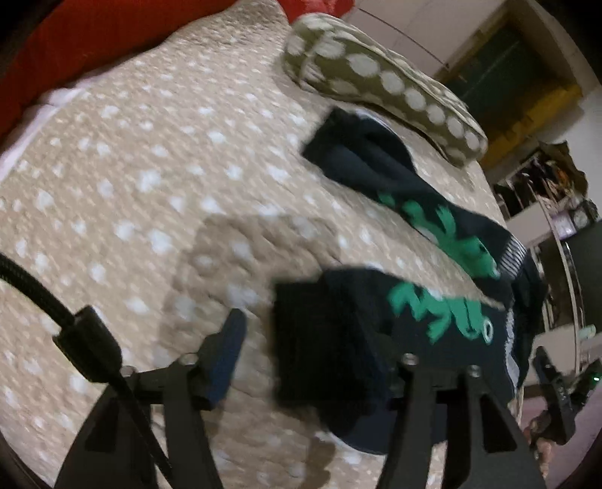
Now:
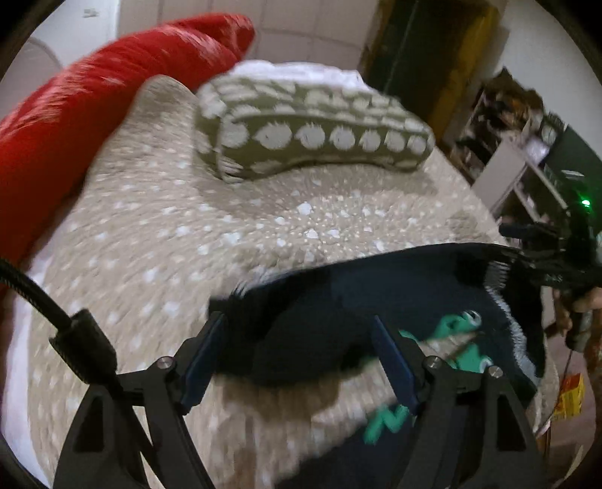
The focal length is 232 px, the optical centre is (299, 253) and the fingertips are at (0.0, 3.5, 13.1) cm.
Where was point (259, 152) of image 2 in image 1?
[344, 71]
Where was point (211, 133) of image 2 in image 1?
[309, 40]
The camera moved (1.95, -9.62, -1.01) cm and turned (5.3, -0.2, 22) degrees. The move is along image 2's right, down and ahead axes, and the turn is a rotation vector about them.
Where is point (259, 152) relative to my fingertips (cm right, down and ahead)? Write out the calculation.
Same point in image 1: (344, 71)
Lens distortion: too large to triangulate
Depth ≈ 25.6 cm
Right of the camera ≈ -4.8 cm
Down from the camera ≈ -12.0 cm
Offset = (right, down, depth) - fingertips = (-4.8, -12.0, 25.6) - (0.0, 3.5, 13.1) = (-4.8, -15.5, 12.5) cm
Between the fingers? no
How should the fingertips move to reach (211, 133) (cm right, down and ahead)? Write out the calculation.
Same point in image 1: (309, 40)
Lens distortion: too large to triangulate
Depth ≈ 23.8 cm
Right of the camera ≈ -10.6 cm
Down from the camera ≈ -14.4 cm
Offset = (right, down, depth) - fingertips = (-10.6, -14.4, 23.8) - (0.0, 3.5, 13.1) = (-10.6, -17.9, 10.7) cm
Between the fingers? no
